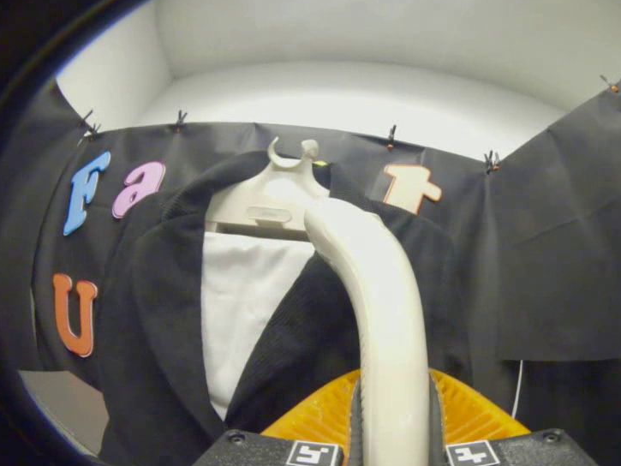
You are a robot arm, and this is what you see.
1. Which is more close to camera, the garment steamer at pixel column 379, row 325 or point column 188, row 223?
The garment steamer at pixel column 379, row 325.
2. Estimate how far point column 188, row 223 lies from the garment steamer at pixel column 379, row 325 in the physical scene. Give it in inches. Round it.
Roughly 9 in.
3. Work out whether point column 325, row 60 or point column 436, row 176 is the more distant one.
Point column 325, row 60.
